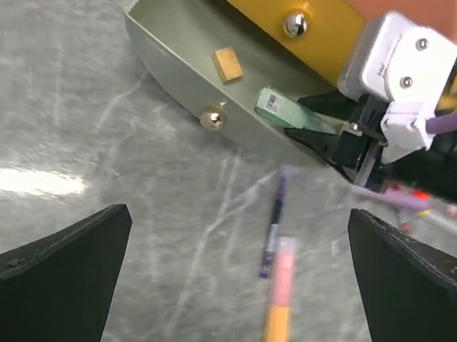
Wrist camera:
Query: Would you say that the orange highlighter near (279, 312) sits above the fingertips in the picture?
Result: No.
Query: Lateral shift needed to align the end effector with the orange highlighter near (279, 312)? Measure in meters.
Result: 0.033 meters to the right.
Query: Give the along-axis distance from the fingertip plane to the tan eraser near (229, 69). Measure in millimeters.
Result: That'd be 249 millimeters.
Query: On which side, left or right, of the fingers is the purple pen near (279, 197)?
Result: For the purple pen near (279, 197), it's right.
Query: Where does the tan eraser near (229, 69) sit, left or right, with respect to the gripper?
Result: I'm going with left.
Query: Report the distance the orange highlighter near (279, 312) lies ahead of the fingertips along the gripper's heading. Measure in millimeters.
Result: Around 59 millimeters forward.
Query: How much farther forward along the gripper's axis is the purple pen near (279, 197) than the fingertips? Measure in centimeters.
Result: Around 17.1 centimeters forward.
